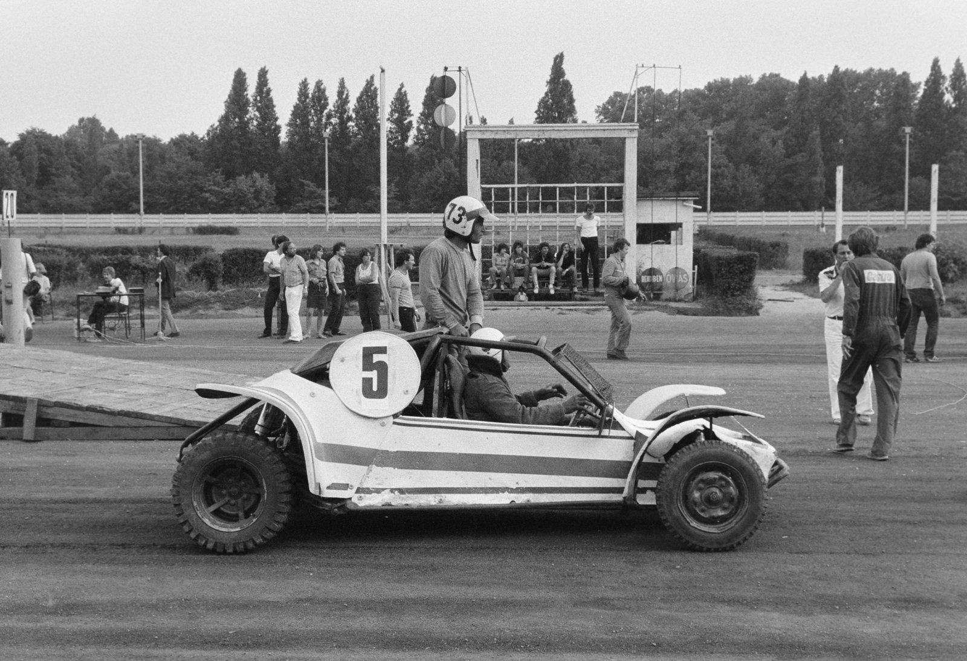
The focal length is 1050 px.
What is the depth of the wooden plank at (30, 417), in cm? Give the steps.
Opposite edges: (32, 397), (28, 441)
True span ≈ 39.5 cm
Span in pixels = √((32 − 28)² + (441 − 397)²) = 44 px
Depth = focal length × true span ÷ span in pixels = 1050 × 39.5 ÷ 44 = 942.6 cm
